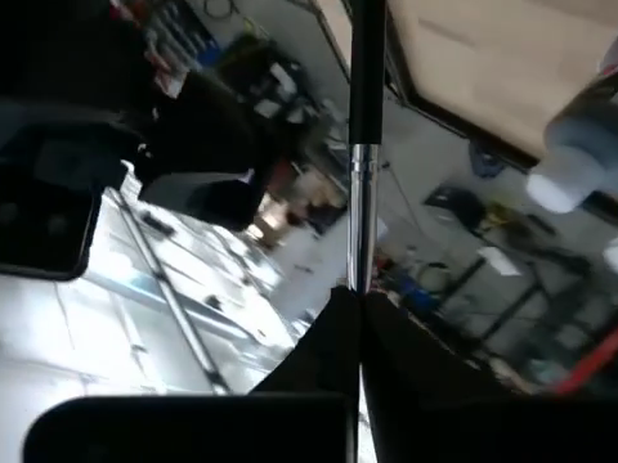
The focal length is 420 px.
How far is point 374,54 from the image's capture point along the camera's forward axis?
0.325ft

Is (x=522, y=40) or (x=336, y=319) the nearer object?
(x=336, y=319)

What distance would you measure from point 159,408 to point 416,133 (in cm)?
318.4

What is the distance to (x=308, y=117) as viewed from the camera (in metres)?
4.077

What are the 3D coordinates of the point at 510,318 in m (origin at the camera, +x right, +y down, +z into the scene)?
(1.532, 0.662, 3.116)

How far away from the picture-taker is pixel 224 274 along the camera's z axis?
4.970 metres

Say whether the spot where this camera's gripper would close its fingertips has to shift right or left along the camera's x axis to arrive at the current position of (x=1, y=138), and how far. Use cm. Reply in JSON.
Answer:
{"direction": "left", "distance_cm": 11.9}

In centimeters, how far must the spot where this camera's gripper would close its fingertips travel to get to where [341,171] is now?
394.9

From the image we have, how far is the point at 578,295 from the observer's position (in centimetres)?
272.0

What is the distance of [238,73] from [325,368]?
14.617 ft

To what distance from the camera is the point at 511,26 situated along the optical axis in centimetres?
37.5

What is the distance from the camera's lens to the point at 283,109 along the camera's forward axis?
416.8 centimetres

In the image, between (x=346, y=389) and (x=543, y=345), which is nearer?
(x=346, y=389)

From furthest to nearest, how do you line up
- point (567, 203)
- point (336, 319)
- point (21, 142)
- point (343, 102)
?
point (343, 102) → point (567, 203) → point (21, 142) → point (336, 319)

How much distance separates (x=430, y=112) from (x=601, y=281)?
8.358 feet

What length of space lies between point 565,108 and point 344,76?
10.703 feet

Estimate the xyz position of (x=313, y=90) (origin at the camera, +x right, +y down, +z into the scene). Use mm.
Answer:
(45, -1378, 4091)

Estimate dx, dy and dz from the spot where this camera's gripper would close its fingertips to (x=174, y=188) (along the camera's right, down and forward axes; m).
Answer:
(-0.074, -0.040, 0.082)

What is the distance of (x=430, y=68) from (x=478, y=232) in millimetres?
2924

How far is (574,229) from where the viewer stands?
7.564 feet

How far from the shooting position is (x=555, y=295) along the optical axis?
9.731 ft

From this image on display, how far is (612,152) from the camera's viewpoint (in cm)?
18.2

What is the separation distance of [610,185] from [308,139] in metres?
3.940

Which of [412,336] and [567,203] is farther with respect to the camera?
[567,203]

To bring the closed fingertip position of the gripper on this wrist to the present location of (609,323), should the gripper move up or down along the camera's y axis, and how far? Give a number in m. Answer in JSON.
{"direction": "down", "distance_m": 0.502}

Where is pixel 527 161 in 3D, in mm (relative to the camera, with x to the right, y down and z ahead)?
(271, -87, 509)

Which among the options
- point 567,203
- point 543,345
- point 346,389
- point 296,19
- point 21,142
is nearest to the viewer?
point 346,389
